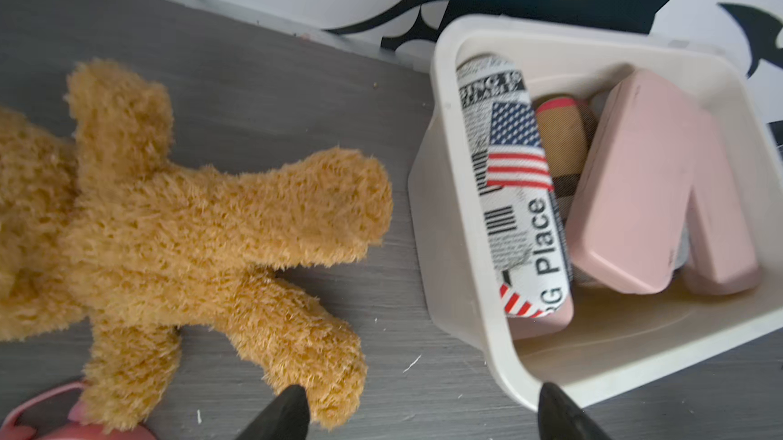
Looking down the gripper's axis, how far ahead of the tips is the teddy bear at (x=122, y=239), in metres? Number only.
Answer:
0.101
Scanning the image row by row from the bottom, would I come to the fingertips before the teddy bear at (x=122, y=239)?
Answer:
yes
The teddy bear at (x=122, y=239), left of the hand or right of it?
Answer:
left
